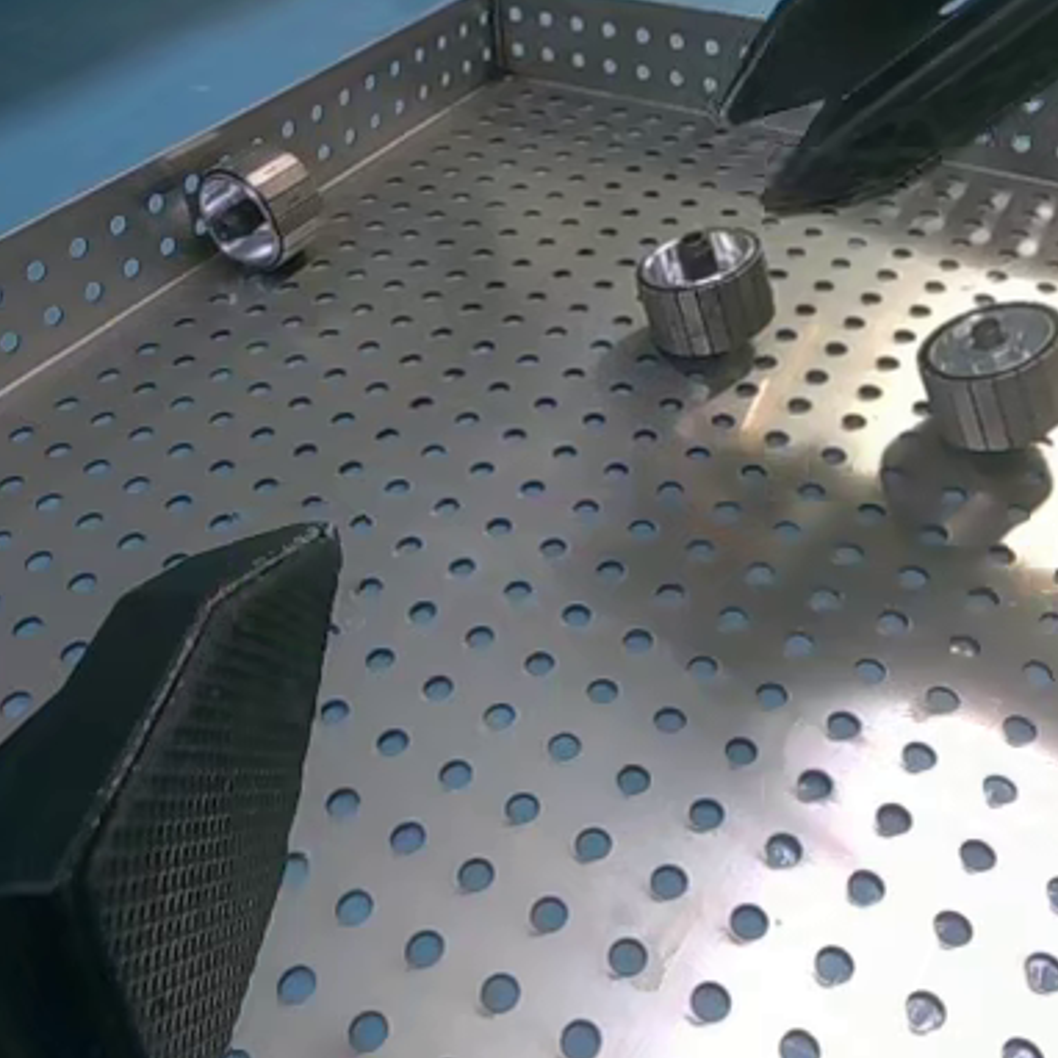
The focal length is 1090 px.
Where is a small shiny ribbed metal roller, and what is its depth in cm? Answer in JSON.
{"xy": [1003, 372], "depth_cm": 24.9}
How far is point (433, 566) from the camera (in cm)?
24.5
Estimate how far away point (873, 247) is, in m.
0.346
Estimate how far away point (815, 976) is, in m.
0.172
